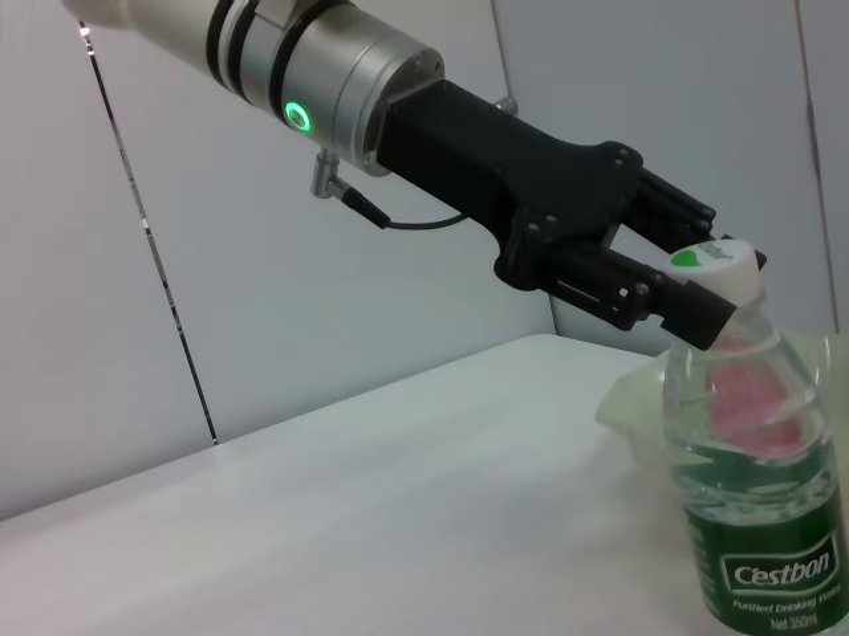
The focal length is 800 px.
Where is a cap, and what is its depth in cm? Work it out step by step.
Location: (720, 265)
Edges: (682, 249), (760, 281)
Apparent size = √((760 − 682)² + (281 − 249)²) = 84 px
Actual size ≈ 3.1 cm
Distance from the camera = focal length × actual size ÷ apparent size = 800 × 3.1 ÷ 84 = 29.5 cm
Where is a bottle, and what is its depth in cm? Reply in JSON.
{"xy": [750, 444], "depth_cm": 30.3}
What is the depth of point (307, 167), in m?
0.820
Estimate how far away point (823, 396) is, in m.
0.551
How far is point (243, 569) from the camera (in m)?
0.538
